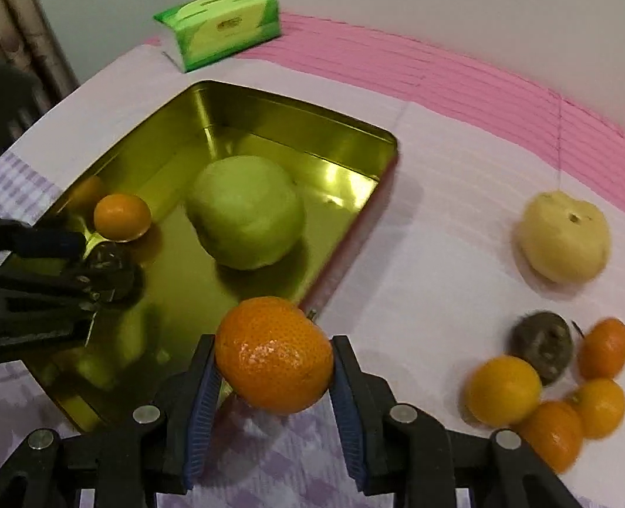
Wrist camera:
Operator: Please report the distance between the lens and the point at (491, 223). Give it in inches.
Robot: approx. 9.3 inches
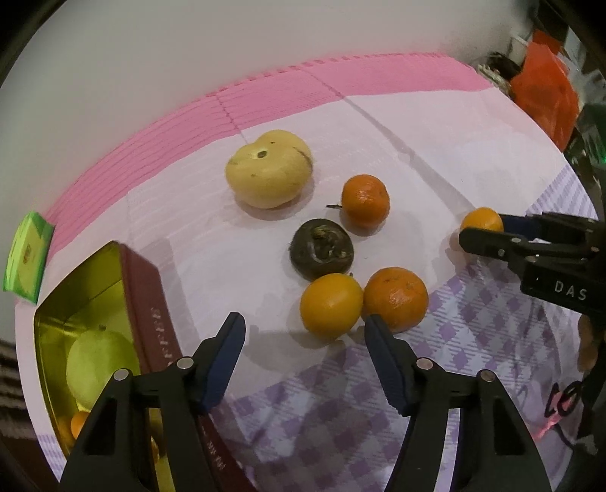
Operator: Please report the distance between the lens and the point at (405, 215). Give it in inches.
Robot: approx. 7.1 inches
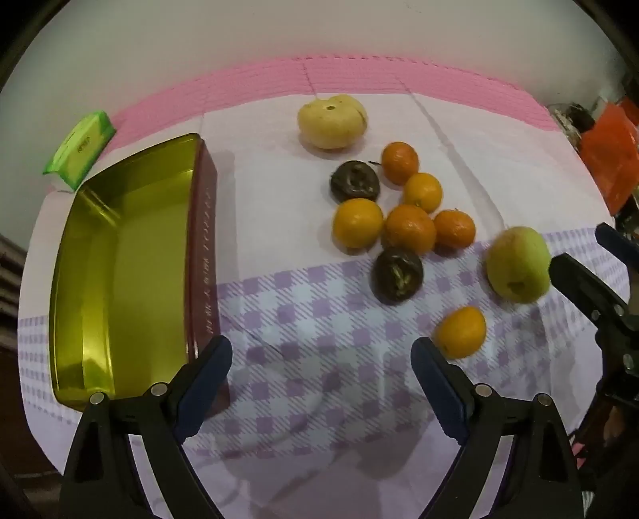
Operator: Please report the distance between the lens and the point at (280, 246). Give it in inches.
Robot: approx. 7.7 inches
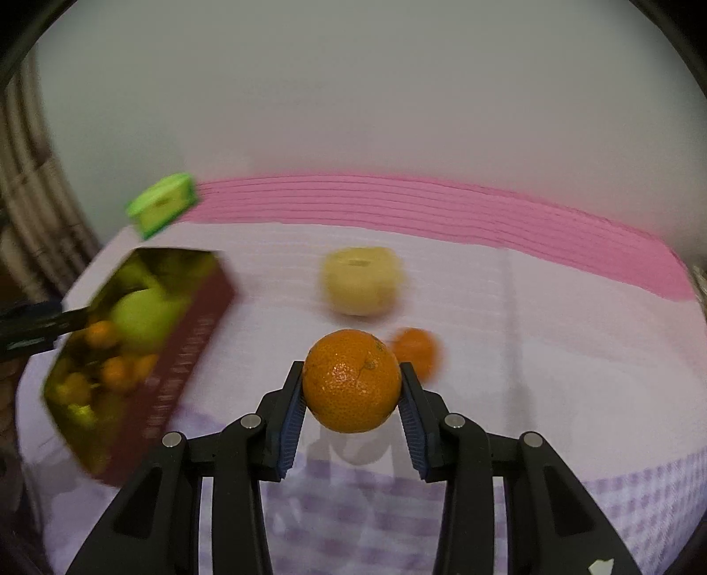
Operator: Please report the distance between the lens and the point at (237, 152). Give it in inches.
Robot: approx. 16.8 inches
